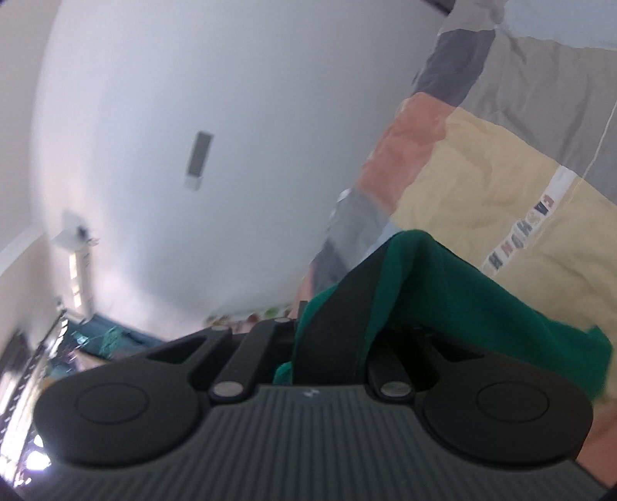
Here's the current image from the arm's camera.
Query: I wonder if the spot at [259, 214] is further away from the camera than the quilt near [482, 185].
Result: Yes.
Query: Report the depth value at the spot at [310, 239].
Result: 1.81 m.
Query: What is the Euclidean distance between the spot at [259, 214] and the quilt near [482, 185]?
Result: 1.49 m.
Query: What depth would a depth sensor at the camera report for the spot at [277, 256]?
Result: 1.85 m.
